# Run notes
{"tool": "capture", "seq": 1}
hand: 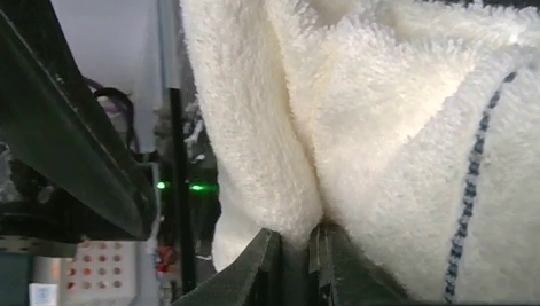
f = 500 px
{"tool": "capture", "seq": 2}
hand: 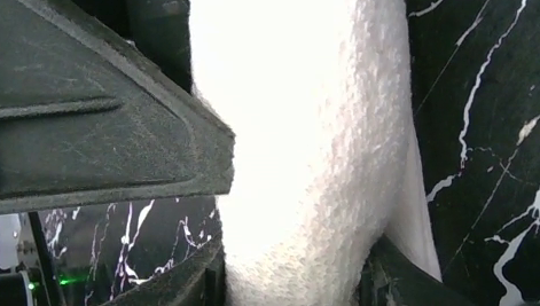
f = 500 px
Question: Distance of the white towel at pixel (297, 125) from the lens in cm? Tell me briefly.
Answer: Maybe 10.8 centimetres.

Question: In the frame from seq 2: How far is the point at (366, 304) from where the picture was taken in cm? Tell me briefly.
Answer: Close to 11.1 centimetres.

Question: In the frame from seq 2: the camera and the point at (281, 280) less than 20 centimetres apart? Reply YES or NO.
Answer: YES

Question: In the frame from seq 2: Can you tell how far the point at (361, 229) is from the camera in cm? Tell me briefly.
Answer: The camera is 10.9 centimetres from the point at (361, 229).

